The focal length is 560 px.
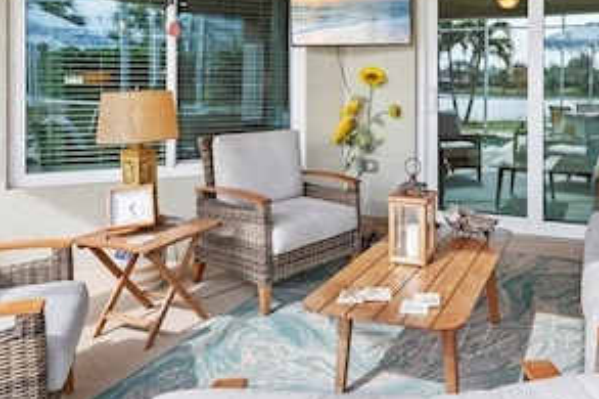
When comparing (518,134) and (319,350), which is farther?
(518,134)

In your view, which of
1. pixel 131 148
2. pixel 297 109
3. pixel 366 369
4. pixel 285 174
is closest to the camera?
pixel 366 369

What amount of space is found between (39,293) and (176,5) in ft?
7.30

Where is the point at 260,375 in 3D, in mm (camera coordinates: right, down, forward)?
(-133, 740, 2672)

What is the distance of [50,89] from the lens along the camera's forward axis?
4.23 metres

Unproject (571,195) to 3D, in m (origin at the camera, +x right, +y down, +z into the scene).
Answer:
(2.12, -0.02, 4.07)

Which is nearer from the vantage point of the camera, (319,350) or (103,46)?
(319,350)

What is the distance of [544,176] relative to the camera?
414 cm

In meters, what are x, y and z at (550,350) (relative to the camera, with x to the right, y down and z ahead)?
(1.19, 0.71, 2.58)

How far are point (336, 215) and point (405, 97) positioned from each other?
4.62 ft

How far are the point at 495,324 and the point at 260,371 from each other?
1.19 meters

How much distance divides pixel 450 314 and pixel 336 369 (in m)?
0.61

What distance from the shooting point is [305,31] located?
4373mm

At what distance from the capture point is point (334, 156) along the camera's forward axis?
189 inches

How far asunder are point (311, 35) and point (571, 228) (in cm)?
254

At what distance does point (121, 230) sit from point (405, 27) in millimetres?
2493

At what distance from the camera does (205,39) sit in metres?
4.45

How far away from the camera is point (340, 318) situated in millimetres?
2202

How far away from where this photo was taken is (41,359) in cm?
200

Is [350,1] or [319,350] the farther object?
[350,1]

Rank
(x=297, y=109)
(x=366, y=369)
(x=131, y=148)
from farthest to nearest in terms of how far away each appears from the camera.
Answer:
(x=297, y=109) → (x=131, y=148) → (x=366, y=369)

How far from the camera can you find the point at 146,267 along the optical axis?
162 inches

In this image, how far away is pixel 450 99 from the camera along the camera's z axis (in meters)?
4.40
